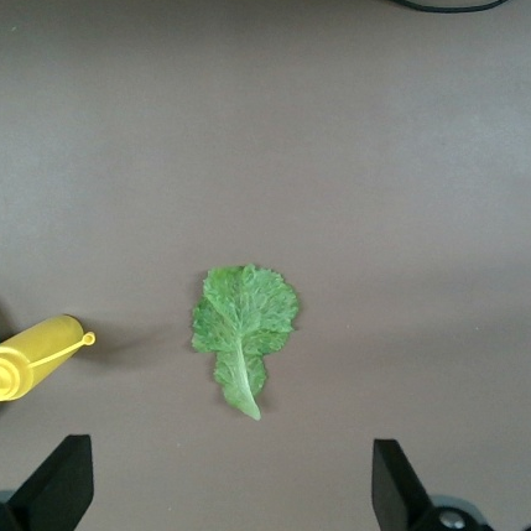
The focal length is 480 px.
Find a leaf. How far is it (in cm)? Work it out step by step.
Pixel: (246, 310)
Edges: (219, 384), (262, 268)
Apparent size = sqrt((262 - 219)^2 + (384 - 268)^2) = 124 px
Actual size: about 14.1 cm
Depth = focal length * actual size / apparent size = 480 * 14.1 / 124 = 54.6 cm
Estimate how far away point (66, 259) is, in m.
0.53
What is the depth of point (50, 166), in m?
0.52
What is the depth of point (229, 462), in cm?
57.0
